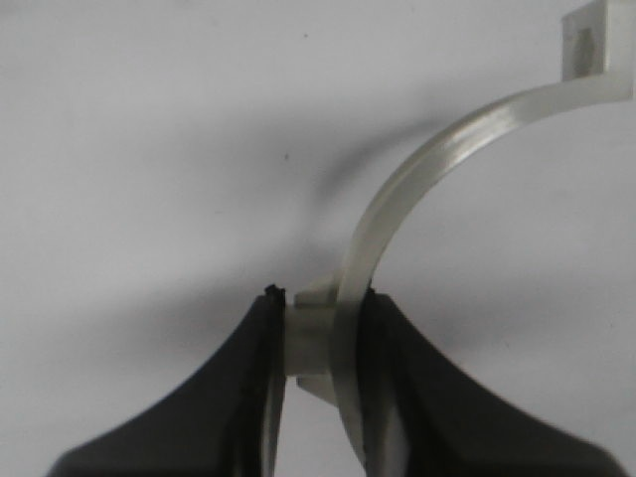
How far would I have to move to get from pixel (311,105) to pixel (390,67) in a straight line, in m? Reply in plain English.
Answer: Straight-line distance, pixel (311,105) to pixel (390,67): 0.034 metres.
Is pixel (390,67) in excess of 0.14 metres from the lens? Answer yes or no.
Answer: Yes
Tell me how far into the scene pixel (124,111) sits, measured from the camera. (in m) Reply in plain English.
Answer: The distance between the lens and pixel (124,111) is 0.176 metres.
What's the camera's distance to pixel (211,128), in m? Reply in plain English.
Answer: Looking through the camera, pixel (211,128) is about 0.180 metres away.
which is nearer, pixel (311,105) or pixel (242,330)
Reply in plain English.
Answer: Of pixel (242,330) and pixel (311,105), the one nearer the lens is pixel (242,330).
Tell me how far into the scene pixel (512,141) sits, measured from the camera. (in m) Reply in plain English.
Answer: Measured from the camera, pixel (512,141) is 0.194 metres away.
What distance separates pixel (124,111) from pixel (211,128), in m? Reply in plain English.
Answer: The real-world distance between pixel (124,111) and pixel (211,128) is approximately 0.031 metres.
